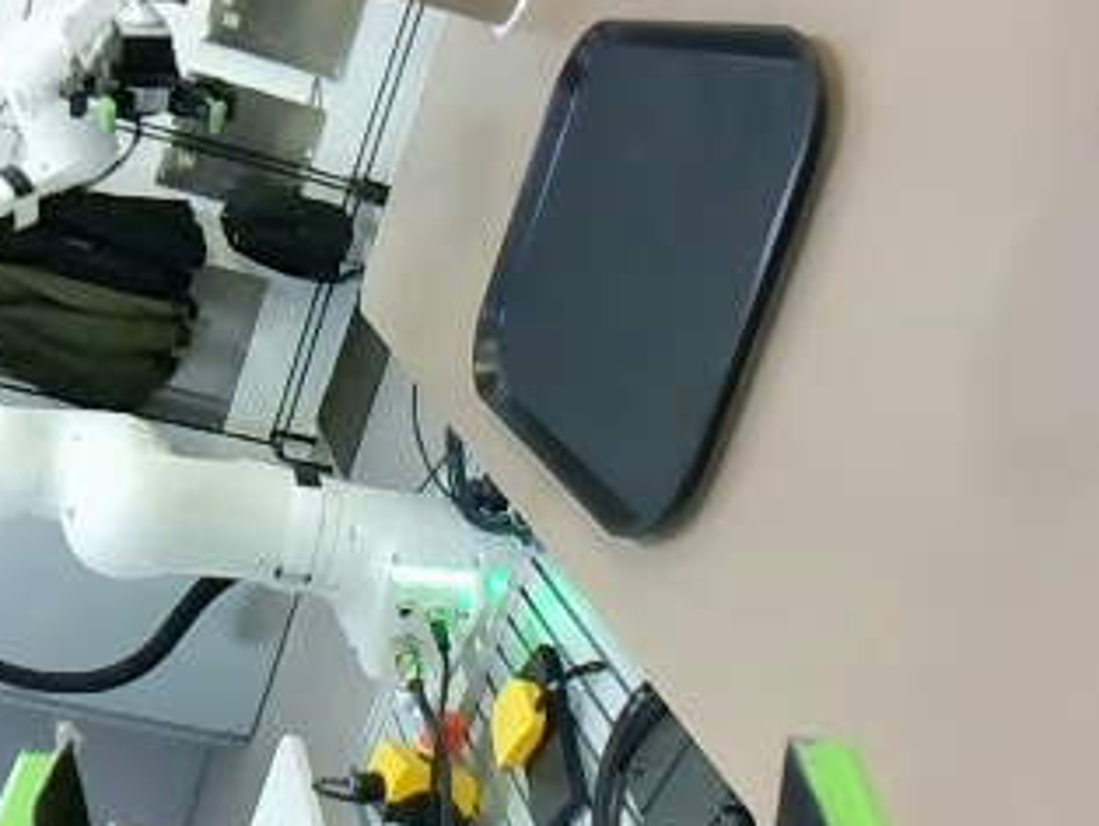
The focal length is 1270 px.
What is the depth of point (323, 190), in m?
4.311
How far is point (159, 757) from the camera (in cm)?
488.2
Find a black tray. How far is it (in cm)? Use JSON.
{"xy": [670, 173], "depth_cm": 68.2}
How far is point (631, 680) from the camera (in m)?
0.874
